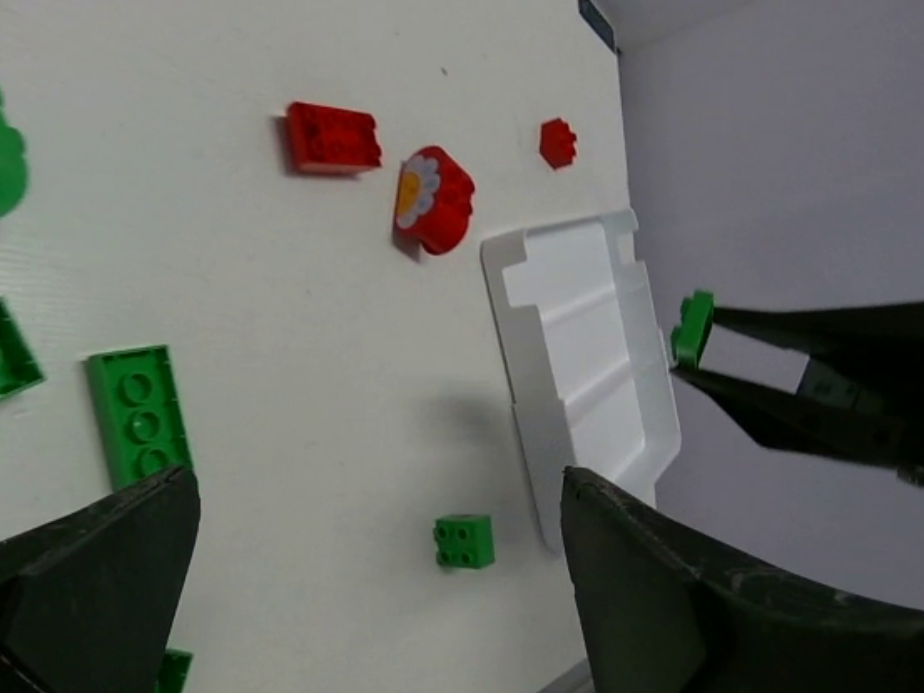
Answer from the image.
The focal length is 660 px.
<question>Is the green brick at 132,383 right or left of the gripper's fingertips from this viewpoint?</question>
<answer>Left.</answer>
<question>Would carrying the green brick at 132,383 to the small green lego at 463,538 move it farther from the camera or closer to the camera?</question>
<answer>Farther.</answer>
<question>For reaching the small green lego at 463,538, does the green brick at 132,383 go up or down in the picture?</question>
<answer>Down.</answer>
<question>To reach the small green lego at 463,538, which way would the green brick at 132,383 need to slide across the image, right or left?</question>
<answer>Right.</answer>
